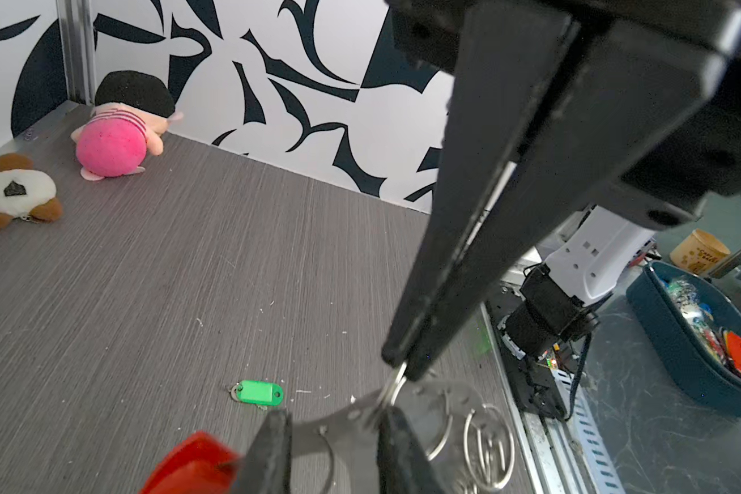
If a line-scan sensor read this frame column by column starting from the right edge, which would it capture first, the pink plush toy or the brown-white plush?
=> the pink plush toy
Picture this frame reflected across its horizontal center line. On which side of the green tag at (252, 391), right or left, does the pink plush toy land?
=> left
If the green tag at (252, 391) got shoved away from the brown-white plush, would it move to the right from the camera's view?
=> yes
